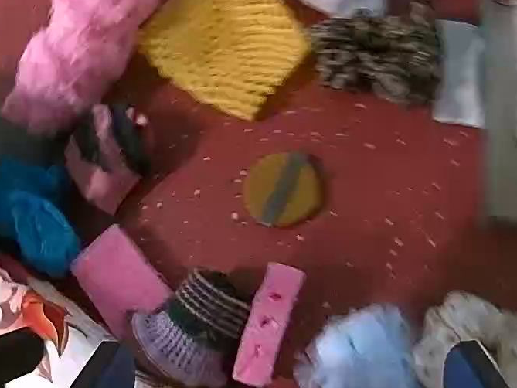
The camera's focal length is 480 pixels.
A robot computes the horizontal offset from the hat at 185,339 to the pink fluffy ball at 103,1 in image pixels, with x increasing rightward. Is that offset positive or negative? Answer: Negative.
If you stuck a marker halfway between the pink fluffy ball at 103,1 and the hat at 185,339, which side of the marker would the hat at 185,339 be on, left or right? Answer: Right.
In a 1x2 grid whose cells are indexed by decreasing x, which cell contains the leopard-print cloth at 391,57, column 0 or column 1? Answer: Column 0.
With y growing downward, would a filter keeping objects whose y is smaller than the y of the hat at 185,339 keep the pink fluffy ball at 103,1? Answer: Yes.
